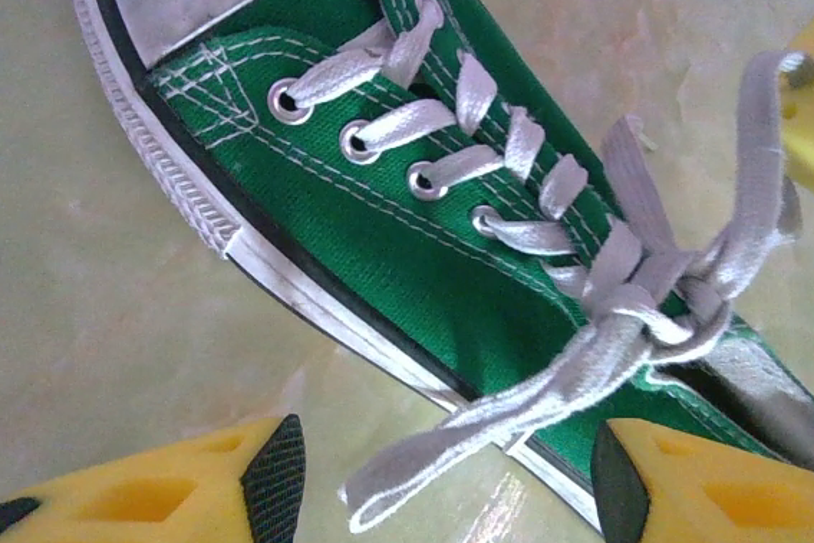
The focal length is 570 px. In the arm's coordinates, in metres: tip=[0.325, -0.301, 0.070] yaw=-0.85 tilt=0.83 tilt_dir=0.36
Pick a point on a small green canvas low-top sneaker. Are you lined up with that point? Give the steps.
Small green canvas low-top sneaker: pixel (313, 84)
Spot straight below the gripper: (370, 397)
Offset right in the image ≈ -0.024 m
Offset up in the image ≈ 0.064 m
Image right, in the arm's axes = (cos(yaw), sin(yaw)) = (cos(-0.85), sin(-0.85)) = (0.660, -0.751)
Image up, in the arm's axes = (-sin(yaw), cos(yaw)) = (0.751, 0.660)
Move = offset right × image right + offset up × image up = -0.024 × (0.660, -0.751) + 0.064 × (0.751, 0.660) = (0.032, 0.060) m
Goal = tip + move = (0.325, -0.301) + (0.032, 0.060) = (0.357, -0.241) m
Length of the move = √(0.032² + 0.060²) = 0.068 m
Lined up (within 0.02 m)? 0.068 ≥ 0.02, so no
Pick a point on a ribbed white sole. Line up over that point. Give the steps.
Ribbed white sole: pixel (227, 233)
Spot straight below the gripper: (370, 397)
Offset right in the image ≈ -0.038 m
Offset up in the image ≈ 0.034 m
Image right, in the arm's axes = (cos(yaw), sin(yaw)) = (cos(-0.85), sin(-0.85)) = (0.660, -0.751)
Image up, in the arm's axes = (-sin(yaw), cos(yaw)) = (0.751, 0.660)
Move = offset right × image right + offset up × image up = -0.038 × (0.660, -0.751) + 0.034 × (0.751, 0.660) = (0.000, 0.051) m
Goal = tip + move = (0.325, -0.301) + (0.000, 0.051) = (0.325, -0.250) m
Length of the move = √(0.000² + 0.051²) = 0.051 m
Lined up before the move (within 0.02 m)? 0.051 ≥ 0.02, so no
